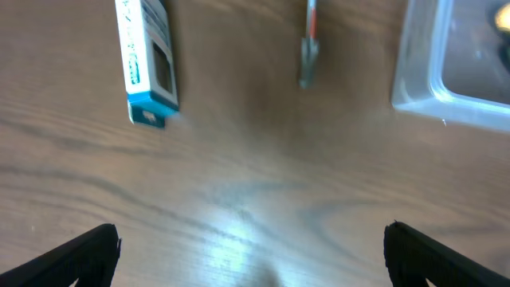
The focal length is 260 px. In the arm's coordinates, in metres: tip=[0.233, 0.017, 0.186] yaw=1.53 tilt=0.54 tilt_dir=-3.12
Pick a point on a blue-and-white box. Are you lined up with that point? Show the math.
Blue-and-white box: at (144, 31)
Going straight down, the gripper lands at: (262, 188)
Gap right in the image ≈ -0.106 m
Gap up in the image ≈ 0.145 m
Image right, in the arm's axes = (cos(yaw), sin(yaw)) = (cos(1.53), sin(1.53)) = (0.041, 0.999)
Image up, in the arm's axes = (-sin(yaw), cos(yaw)) = (-0.999, 0.041)
Move = gap right × image right + gap up × image up = -0.106 × (0.041, 0.999) + 0.145 × (-0.999, 0.041) = (-0.149, -0.100) m
Goal = tip + move = (0.233, 0.017) + (-0.149, -0.100) = (0.084, -0.083) m
Length of the move = √((-0.149)² + (-0.100)²) = 0.179 m
Lined up (within 0.02 m)? 0.179 ≥ 0.02, so no
